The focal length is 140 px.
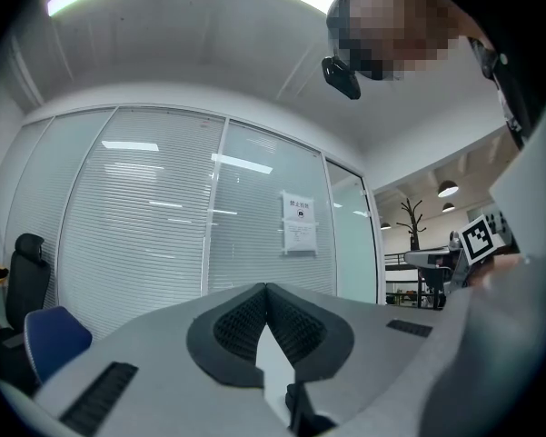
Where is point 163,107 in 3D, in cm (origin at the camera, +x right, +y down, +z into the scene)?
(-89.6, -92.6, 74.6)

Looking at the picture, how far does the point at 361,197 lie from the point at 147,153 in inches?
91.68

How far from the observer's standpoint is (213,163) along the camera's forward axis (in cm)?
86.6

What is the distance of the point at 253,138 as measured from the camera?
1.073 metres

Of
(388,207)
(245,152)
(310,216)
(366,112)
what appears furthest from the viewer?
(388,207)

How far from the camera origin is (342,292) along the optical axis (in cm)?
116.2

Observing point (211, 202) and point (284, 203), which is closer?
point (211, 202)

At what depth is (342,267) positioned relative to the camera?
1229 mm

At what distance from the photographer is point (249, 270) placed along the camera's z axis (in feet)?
2.699

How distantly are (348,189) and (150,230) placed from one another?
1.974 metres

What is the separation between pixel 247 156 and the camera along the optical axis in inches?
39.49

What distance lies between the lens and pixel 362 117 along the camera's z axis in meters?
1.850

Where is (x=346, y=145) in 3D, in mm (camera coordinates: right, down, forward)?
(1125, -1095, 1803)

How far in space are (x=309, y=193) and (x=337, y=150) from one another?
970 millimetres

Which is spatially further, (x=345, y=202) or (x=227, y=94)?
(x=345, y=202)

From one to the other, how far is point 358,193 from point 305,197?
3.500 ft

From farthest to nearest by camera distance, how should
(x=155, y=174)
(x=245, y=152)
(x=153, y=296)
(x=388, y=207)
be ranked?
(x=388, y=207) → (x=245, y=152) → (x=155, y=174) → (x=153, y=296)

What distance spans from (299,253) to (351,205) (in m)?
1.013

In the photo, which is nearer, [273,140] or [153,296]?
[153,296]

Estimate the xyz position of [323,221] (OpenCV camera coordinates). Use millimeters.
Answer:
(461, 26, 1206)

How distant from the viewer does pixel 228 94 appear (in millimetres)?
1063

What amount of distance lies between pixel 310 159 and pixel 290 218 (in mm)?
722

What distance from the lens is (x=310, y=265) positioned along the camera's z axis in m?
1.035
